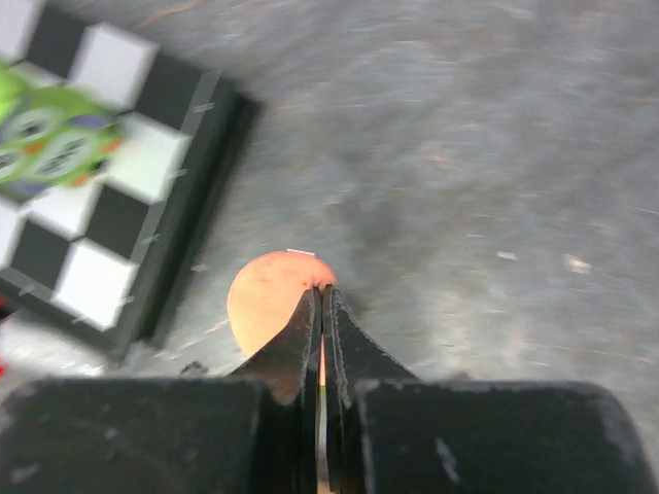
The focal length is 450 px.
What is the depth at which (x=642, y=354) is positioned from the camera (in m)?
0.22

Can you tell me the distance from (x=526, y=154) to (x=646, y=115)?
0.189 feet

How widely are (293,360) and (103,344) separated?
0.605ft

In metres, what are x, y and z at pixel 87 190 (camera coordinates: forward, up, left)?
(0.230, 0.029, 0.126)

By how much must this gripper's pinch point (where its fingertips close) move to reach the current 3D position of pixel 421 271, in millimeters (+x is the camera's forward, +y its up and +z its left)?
(87, 4, -51)

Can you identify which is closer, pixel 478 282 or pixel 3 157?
pixel 3 157

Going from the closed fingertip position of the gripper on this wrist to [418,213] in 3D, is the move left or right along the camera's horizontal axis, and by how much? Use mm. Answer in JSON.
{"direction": "right", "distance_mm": 49}

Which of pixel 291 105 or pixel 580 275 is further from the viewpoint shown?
pixel 291 105

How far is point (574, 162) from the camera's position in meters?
0.22

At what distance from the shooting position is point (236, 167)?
254mm

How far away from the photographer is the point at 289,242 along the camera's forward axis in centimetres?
25.0

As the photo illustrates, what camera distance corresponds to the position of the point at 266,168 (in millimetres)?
251

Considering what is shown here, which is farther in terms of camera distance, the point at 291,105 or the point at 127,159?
the point at 291,105

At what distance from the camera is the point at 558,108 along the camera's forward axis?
0.731ft

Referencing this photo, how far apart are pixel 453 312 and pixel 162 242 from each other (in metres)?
0.15

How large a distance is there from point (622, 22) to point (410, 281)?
0.16 meters

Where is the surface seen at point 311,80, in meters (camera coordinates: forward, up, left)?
(0.246, 0.092, 0.010)

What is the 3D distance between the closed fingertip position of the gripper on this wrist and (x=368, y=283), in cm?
9.5

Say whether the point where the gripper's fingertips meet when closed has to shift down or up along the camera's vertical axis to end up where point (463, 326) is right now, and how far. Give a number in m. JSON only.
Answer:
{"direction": "down", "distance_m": 0.025}

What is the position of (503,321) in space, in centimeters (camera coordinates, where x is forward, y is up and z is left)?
(23.0, -3.9, -9.0)

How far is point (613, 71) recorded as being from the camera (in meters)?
0.22

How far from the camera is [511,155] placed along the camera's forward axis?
0.746 ft

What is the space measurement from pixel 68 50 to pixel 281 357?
0.23m

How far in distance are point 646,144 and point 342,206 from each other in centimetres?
15.3

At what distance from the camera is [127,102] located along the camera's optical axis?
225 millimetres
